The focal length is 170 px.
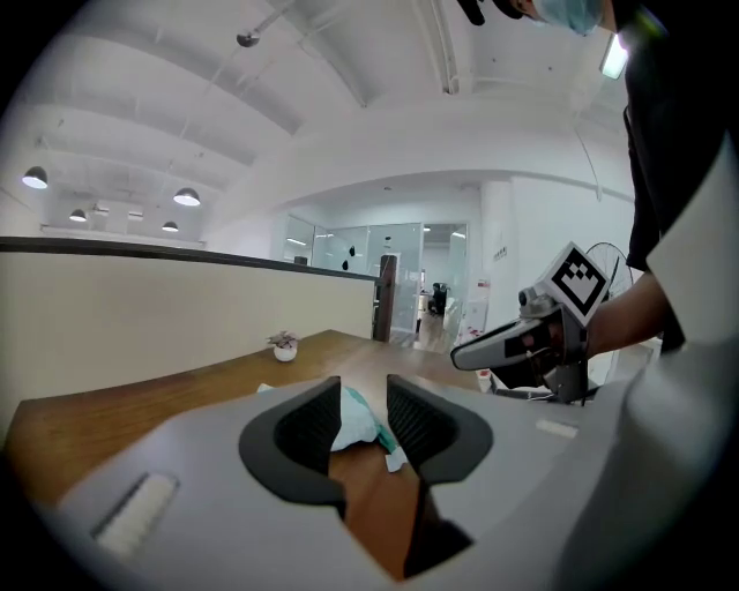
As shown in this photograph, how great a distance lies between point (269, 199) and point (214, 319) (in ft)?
11.145

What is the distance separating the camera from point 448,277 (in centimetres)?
364.5

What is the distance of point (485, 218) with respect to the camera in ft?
8.330

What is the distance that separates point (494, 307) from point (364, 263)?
2872 mm

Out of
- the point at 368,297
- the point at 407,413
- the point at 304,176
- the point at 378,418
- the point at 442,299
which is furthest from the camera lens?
the point at 442,299

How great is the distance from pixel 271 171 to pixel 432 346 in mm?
4537

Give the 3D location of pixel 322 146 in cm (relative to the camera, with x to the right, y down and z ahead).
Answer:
(-67.8, -232.1, 225.4)

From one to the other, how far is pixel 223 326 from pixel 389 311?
1624 millimetres

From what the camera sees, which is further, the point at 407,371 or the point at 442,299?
the point at 442,299

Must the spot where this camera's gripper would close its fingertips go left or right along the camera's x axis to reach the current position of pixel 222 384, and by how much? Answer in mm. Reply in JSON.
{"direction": "left", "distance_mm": 307}

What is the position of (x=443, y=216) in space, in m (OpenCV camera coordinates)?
(1.596, -1.524, 3.195)

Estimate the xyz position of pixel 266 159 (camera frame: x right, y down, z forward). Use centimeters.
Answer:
(-212.5, -282.6, 289.9)

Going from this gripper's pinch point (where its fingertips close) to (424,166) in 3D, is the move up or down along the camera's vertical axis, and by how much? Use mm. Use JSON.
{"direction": "up", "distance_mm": 1401}

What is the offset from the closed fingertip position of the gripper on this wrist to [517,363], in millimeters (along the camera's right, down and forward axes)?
(156, 24, 34)

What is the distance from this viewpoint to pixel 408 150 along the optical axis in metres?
1.658

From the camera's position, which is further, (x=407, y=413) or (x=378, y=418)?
(x=378, y=418)

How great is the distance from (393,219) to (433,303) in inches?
81.18

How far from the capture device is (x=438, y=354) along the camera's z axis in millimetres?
564

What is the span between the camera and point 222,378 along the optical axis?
0.979 ft

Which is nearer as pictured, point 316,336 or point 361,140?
point 316,336

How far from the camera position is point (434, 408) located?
2.67 inches

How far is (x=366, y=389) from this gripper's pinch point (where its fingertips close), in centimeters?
29.3

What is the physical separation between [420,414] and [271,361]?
18.30 inches

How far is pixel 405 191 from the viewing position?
133.85 inches

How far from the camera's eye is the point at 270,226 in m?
3.140

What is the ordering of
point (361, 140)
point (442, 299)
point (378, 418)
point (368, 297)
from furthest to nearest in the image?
point (442, 299), point (361, 140), point (368, 297), point (378, 418)

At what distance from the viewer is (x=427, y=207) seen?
3.314 m
